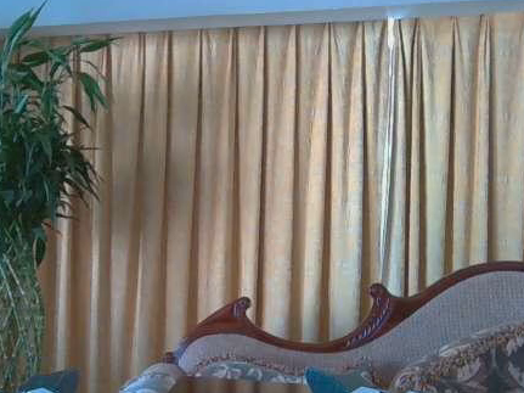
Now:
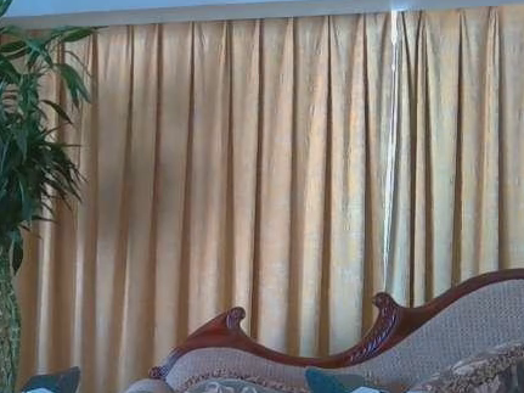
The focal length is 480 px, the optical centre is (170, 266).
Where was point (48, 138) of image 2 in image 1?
[68, 141]
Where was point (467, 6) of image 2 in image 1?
[459, 14]
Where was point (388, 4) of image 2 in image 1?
[385, 13]
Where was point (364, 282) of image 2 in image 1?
[361, 274]
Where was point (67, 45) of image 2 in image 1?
[84, 55]
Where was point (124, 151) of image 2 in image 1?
[137, 152]
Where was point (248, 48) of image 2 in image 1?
[253, 53]
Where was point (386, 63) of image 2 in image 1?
[383, 68]
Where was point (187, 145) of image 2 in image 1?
[196, 146]
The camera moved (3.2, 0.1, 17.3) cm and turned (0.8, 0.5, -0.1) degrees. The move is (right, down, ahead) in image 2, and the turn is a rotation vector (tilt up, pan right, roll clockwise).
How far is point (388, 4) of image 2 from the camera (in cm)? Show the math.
In image 1: (385, 13)
Lens distortion: small
Without the rotation = (385, 13) rotated by (-0.8, -0.5, 0.1) degrees = (379, 23)
Shift in y = 23 - 4 = 19 px
Pixels from centre = 23 - 266 = -243 px
Depth = (focal length * move down - pixels from centre * move ahead) / shift = (480 * 0.1 - (-243) * 17.3) / 19 = (48 - (-4203.9)) / 19 = 4251.9 / 19 = 223.8 cm
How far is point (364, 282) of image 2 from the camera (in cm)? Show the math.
In image 1: (361, 274)
Lens distortion: small
Without the rotation = (361, 274) rotated by (-0.8, -0.5, 0.1) degrees = (356, 281)
Shift in x = 356 - 364 = -8 px, too small to triangulate
Estimated depth ~ 232.4 cm
